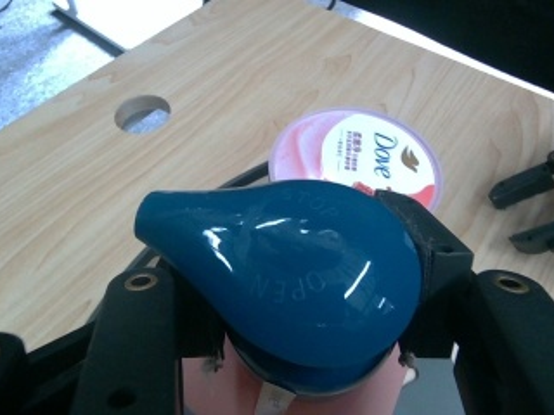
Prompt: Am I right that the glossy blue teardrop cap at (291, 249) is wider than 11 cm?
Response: no

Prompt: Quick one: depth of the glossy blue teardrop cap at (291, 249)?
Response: Approximately 6.9 cm.

